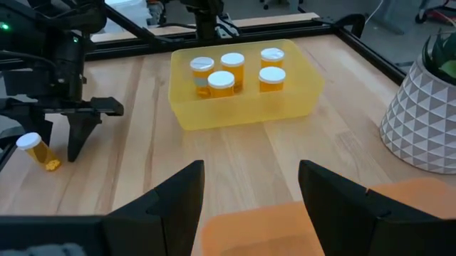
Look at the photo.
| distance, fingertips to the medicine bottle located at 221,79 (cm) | 30 |
